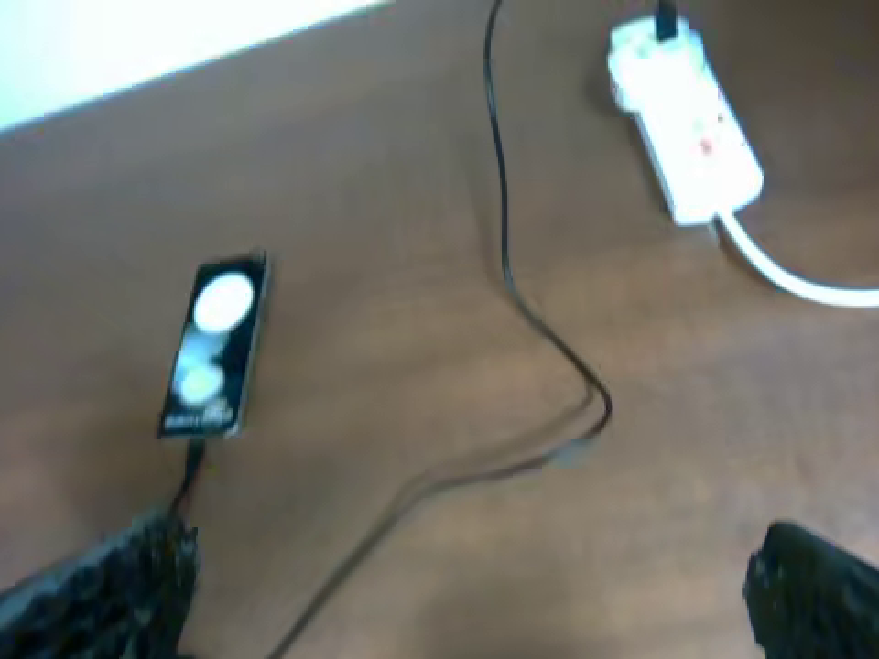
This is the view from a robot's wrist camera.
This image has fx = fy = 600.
is the phone seen at (204, 405) left of the jaws
Yes.
How far does the hand need to go straight ahead to be even with the phone seen at (204, 405), in meters? Just the number.
0.319
